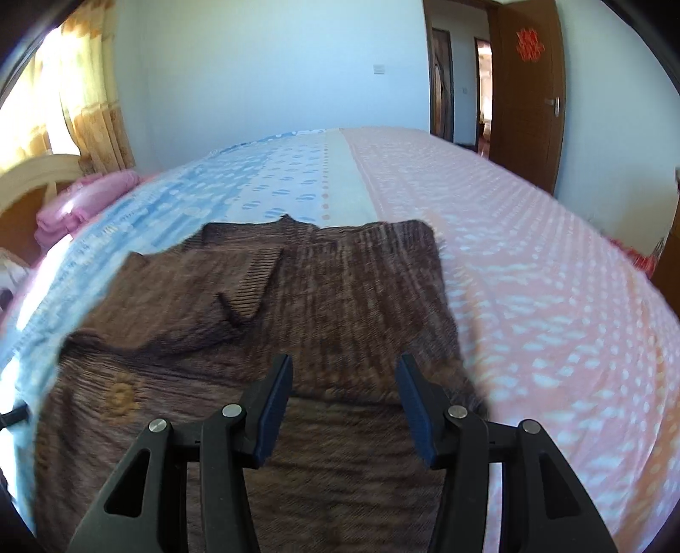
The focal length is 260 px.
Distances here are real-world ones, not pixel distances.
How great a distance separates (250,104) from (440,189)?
81.09 inches

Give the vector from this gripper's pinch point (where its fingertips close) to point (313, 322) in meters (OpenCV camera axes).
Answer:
(-0.021, -0.016, 0.049)

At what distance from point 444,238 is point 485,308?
10.5 cm

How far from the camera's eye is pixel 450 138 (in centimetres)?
319.5

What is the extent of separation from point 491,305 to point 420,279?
6.1 cm

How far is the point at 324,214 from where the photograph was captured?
324 millimetres

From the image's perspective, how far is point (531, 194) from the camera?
366 mm

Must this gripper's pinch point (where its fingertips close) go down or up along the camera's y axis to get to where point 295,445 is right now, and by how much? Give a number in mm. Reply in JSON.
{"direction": "down", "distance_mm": 43}

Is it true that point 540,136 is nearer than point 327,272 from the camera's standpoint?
No

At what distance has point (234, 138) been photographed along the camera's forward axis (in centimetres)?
178.2

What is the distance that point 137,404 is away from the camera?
0.436ft

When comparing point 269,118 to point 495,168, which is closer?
point 495,168

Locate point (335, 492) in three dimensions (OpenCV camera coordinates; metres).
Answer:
(-0.004, 0.095, 0.098)

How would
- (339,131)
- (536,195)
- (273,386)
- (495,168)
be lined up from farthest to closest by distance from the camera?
(339,131), (495,168), (536,195), (273,386)

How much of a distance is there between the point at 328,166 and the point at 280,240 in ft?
1.04

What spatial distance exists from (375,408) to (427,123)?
237.8 cm

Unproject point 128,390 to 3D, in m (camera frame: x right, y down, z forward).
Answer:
(-0.165, 0.075, 0.140)

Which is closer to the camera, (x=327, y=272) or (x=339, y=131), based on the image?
(x=327, y=272)

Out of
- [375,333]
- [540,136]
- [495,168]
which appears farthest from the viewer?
[540,136]

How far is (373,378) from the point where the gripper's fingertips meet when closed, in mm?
24

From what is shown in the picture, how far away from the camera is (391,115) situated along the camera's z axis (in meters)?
1.78

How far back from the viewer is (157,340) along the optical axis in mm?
161

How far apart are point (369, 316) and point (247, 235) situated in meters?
0.20

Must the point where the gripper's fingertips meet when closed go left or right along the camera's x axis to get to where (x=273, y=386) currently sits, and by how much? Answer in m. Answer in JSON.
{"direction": "left", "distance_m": 0.025}

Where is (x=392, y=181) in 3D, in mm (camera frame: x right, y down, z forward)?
(82, -187, 406)

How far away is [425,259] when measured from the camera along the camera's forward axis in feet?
0.69

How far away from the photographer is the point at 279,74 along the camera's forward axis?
148.4cm
